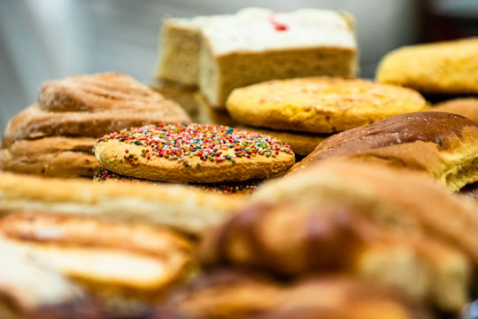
Lengthwise, the sprinkle-topped cookie at (194, 152) comes in at around 88 mm.
The physical length of the round flat cookie at (320, 104) comes to roughly 106 mm.
Between the sprinkle-topped cookie at (194, 152) and the round flat cookie at (320, 104), the one lying at greater depth is the round flat cookie.
